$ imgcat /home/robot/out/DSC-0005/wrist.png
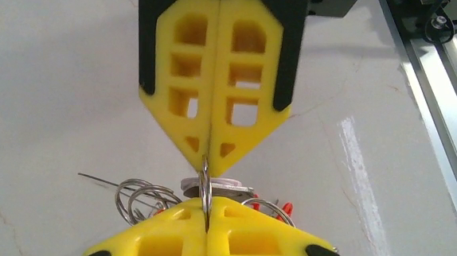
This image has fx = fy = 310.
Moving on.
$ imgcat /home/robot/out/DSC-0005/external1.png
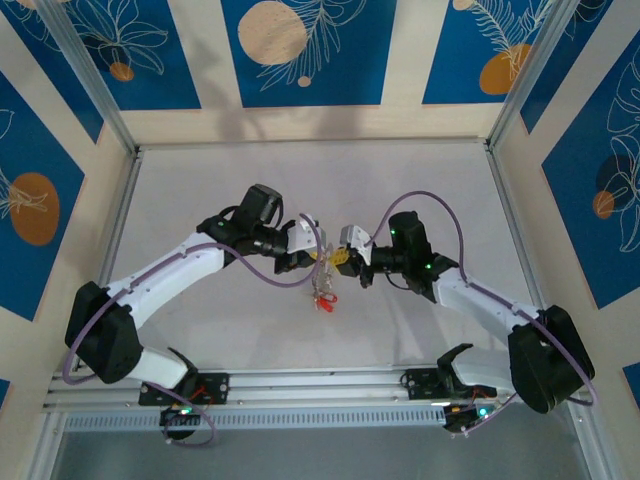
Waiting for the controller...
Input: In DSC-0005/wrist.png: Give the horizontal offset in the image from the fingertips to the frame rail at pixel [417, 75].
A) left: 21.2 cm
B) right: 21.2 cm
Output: B)
